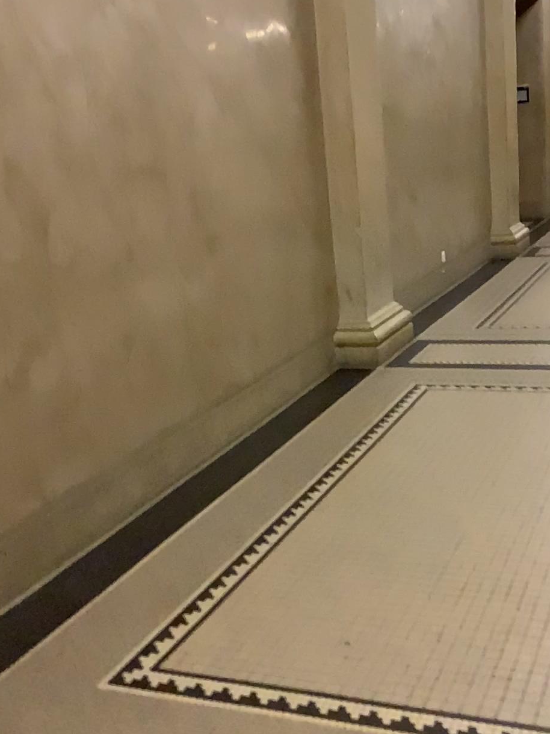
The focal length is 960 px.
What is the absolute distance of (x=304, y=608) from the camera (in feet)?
9.31

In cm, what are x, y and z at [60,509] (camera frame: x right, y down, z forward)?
(-73, 49, 333)

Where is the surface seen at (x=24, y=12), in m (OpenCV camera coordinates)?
(-0.79, -1.12, 3.09)

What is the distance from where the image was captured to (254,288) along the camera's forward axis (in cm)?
465

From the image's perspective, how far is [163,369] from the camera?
3.92 m

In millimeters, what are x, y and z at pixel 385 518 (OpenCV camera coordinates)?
(397, 544, 3429)

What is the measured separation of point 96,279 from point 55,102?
24.4 inches

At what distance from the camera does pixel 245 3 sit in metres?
4.53

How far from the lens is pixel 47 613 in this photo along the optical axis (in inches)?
118

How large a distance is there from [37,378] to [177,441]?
0.95m

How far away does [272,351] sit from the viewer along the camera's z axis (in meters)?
4.85

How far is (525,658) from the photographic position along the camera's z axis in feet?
8.04

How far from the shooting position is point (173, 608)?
2.94m

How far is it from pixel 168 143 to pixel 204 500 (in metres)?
1.44

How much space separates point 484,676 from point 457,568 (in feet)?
2.02

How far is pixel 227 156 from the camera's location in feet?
14.3
